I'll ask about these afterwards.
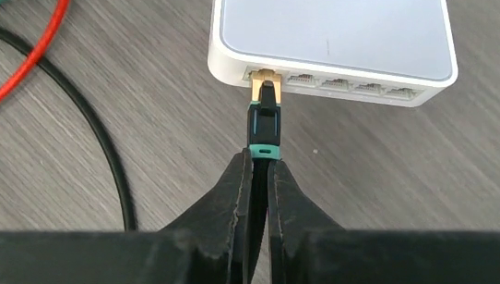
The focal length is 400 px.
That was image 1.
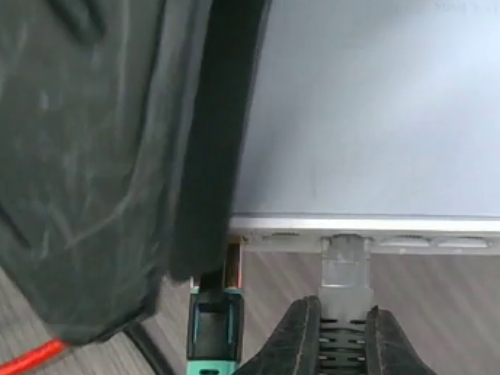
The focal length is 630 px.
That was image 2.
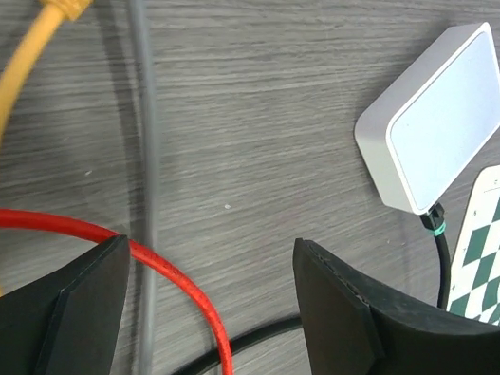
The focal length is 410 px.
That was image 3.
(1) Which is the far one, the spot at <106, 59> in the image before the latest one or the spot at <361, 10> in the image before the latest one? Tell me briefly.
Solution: The spot at <361, 10> in the image before the latest one sits farther back.
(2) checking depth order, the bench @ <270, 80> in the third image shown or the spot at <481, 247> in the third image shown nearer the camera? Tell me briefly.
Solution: It's the bench @ <270, 80> in the third image shown.
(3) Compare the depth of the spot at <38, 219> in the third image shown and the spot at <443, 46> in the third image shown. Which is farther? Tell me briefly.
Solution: The spot at <443, 46> in the third image shown is deeper.
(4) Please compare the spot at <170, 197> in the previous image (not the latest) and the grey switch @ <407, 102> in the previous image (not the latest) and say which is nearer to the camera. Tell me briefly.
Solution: The spot at <170, 197> in the previous image (not the latest) is closest.
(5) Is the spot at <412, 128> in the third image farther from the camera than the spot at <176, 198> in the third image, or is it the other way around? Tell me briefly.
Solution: The spot at <412, 128> in the third image is farther.
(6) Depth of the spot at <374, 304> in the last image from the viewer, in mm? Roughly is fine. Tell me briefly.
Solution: About 87 mm from the camera.
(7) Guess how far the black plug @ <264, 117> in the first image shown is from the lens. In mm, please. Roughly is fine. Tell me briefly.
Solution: About 135 mm.
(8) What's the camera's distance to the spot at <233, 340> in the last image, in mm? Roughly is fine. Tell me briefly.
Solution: Looks like 227 mm.
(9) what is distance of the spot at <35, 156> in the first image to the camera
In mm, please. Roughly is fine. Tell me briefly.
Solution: Maybe 254 mm.
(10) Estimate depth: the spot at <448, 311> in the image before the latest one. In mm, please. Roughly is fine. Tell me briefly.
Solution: The depth is 263 mm.
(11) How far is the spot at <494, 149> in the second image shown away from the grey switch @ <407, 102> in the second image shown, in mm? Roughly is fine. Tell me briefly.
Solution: Just about 23 mm.
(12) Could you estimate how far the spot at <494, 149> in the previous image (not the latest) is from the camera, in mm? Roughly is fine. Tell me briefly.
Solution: 141 mm from the camera.
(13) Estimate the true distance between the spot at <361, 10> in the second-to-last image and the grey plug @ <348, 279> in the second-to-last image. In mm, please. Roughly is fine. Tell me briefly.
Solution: Looks like 65 mm.
